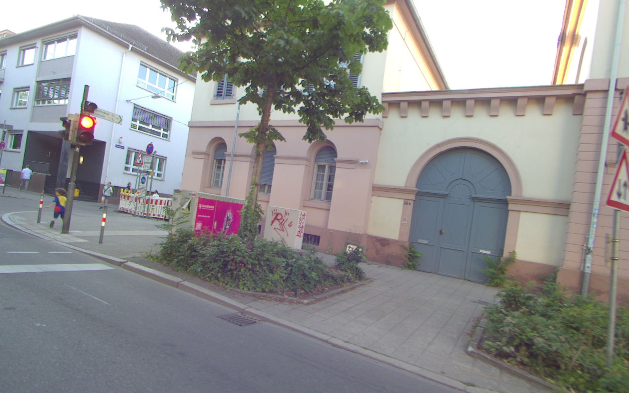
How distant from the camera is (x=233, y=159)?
15005 millimetres

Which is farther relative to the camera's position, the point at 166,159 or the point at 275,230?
the point at 166,159

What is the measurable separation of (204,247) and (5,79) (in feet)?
104

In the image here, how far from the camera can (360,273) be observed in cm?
891

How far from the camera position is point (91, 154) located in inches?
986

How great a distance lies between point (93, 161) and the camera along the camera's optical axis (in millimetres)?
24878

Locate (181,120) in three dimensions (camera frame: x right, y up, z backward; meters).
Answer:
(-10.83, 5.93, -29.34)

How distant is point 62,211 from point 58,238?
1.63 metres

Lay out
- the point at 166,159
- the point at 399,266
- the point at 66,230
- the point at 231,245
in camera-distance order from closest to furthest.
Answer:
the point at 231,245, the point at 66,230, the point at 399,266, the point at 166,159

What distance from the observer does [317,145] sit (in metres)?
13.5

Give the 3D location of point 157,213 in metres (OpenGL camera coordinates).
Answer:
(-7.79, -0.81, -17.64)

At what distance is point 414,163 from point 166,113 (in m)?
22.7

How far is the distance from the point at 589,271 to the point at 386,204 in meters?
5.63

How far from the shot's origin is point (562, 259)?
958 centimetres

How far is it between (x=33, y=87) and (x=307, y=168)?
2345 cm

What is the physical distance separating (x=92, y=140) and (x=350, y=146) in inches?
307

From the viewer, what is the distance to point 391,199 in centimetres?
1208

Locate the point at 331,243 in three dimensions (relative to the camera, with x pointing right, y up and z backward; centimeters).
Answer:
(57, -156, -1236)

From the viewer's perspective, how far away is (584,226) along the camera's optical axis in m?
9.11

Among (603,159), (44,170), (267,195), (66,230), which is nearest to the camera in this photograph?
(603,159)

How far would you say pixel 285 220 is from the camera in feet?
33.6

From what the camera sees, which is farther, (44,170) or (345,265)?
(44,170)

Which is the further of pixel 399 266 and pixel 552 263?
pixel 399 266
